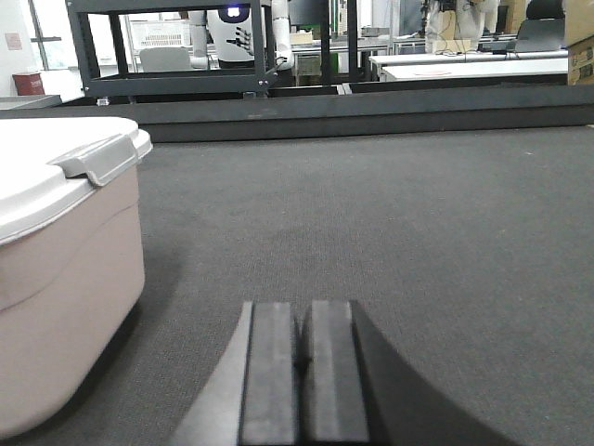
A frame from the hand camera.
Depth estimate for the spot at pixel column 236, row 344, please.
9.6 cm
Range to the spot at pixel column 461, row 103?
94.1 cm
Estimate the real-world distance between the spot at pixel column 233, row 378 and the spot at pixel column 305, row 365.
1.5 cm
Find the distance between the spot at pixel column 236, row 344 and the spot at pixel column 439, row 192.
58.0 cm
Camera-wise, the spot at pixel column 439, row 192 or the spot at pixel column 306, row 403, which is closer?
The spot at pixel column 306, row 403
